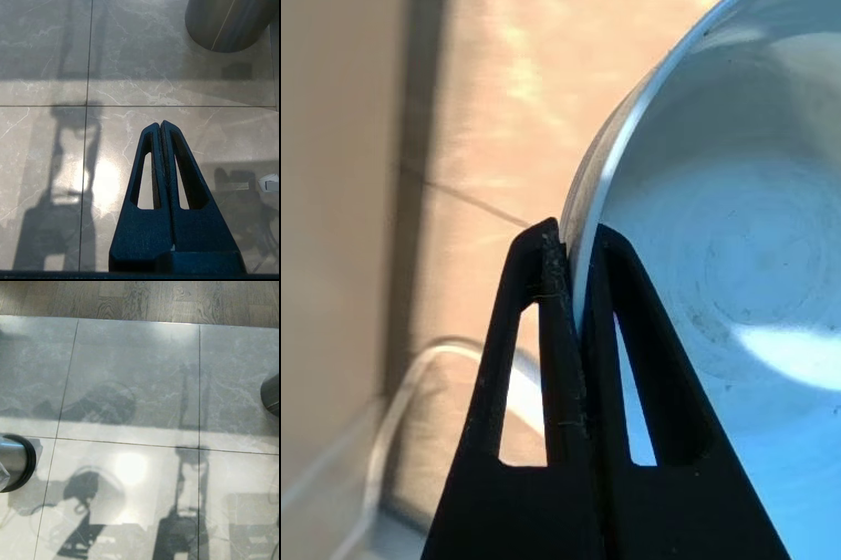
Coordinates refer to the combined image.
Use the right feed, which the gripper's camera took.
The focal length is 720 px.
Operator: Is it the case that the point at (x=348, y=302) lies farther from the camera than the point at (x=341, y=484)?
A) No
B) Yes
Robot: A) No
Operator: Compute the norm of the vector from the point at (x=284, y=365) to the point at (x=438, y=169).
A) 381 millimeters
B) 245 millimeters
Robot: B) 245 millimeters
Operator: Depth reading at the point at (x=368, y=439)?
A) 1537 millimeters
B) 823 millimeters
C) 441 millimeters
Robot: B) 823 millimeters
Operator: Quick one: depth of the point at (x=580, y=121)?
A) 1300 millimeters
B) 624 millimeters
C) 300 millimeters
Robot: B) 624 millimeters
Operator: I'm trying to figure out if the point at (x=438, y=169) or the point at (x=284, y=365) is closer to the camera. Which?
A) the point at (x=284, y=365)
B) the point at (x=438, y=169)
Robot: A) the point at (x=284, y=365)
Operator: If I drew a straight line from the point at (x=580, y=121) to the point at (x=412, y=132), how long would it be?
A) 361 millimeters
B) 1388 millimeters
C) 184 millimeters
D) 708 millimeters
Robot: C) 184 millimeters
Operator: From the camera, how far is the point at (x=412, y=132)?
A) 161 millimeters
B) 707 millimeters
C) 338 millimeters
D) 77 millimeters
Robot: B) 707 millimeters
